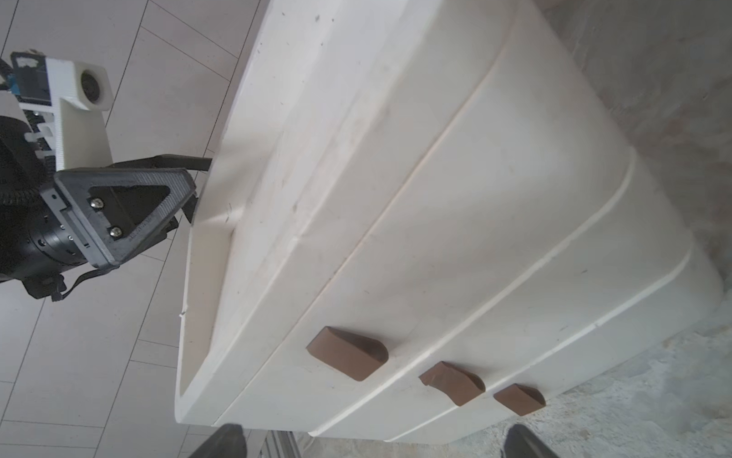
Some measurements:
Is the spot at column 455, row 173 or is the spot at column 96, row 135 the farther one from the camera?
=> the spot at column 96, row 135
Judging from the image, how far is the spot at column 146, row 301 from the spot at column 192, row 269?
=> around 364 millimetres
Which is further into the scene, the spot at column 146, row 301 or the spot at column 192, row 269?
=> the spot at column 146, row 301
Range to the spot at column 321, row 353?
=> around 145 millimetres
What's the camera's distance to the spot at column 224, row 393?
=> around 168 millimetres
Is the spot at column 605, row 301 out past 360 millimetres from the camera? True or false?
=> false
